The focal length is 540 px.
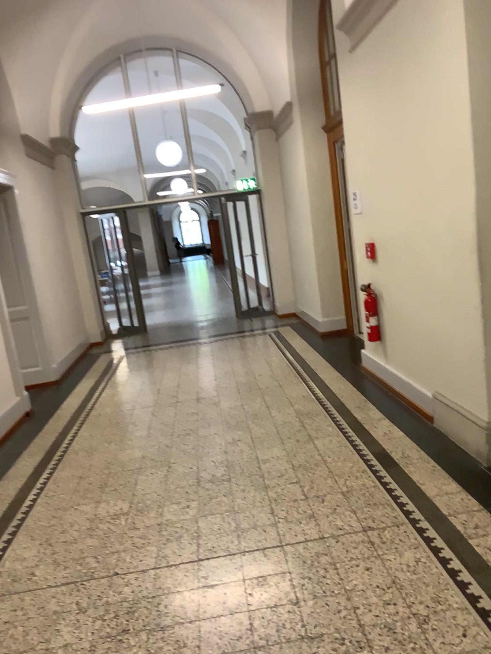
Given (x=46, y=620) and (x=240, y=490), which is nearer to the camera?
(x=46, y=620)

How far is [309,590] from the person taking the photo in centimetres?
224

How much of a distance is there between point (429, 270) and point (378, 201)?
100 centimetres

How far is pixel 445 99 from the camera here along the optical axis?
2957mm

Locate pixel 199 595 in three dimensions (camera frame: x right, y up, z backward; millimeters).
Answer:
(-199, -1147, -2303)

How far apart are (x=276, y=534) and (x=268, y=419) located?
1686 mm

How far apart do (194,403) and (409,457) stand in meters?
2.20

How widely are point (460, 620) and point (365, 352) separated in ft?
10.2

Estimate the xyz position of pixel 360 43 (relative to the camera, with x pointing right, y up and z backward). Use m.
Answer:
(0.88, 2.17, -4.17)

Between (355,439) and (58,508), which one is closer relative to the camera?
(58,508)

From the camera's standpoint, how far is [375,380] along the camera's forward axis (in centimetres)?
483

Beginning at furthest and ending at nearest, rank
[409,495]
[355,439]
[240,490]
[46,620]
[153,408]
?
[153,408] > [355,439] > [240,490] > [409,495] > [46,620]

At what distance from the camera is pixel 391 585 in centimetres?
220

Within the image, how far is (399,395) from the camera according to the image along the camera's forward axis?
4340 mm

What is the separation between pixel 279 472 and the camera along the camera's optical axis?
132 inches

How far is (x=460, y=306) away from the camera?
314 cm

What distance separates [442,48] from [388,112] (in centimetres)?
85

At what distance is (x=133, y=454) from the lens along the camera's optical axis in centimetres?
394

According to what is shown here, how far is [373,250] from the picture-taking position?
4543 millimetres

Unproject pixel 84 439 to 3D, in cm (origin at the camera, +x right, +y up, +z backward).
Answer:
(-131, -92, -438)

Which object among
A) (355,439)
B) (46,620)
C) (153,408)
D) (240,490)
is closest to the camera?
(46,620)

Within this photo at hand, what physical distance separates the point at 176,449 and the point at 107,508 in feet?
2.75

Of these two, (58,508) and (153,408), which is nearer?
(58,508)
